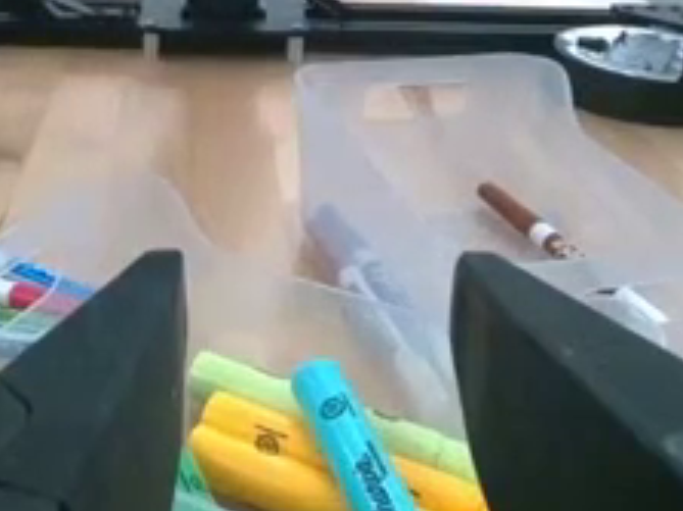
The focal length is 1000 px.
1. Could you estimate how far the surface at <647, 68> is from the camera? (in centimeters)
About 70.9 cm.
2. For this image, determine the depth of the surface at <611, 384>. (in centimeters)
About 7.8 cm.
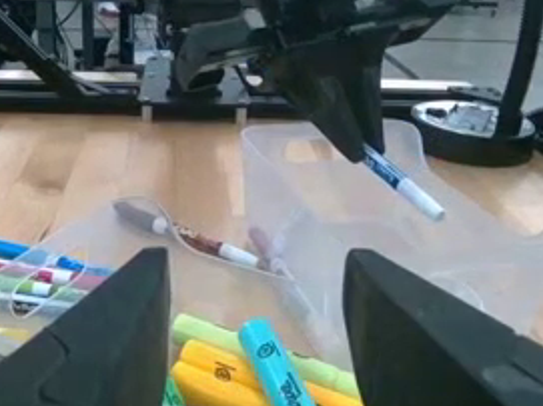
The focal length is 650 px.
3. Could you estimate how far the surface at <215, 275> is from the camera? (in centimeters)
About 44.9 cm.
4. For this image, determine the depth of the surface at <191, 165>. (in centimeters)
About 62.7 cm.
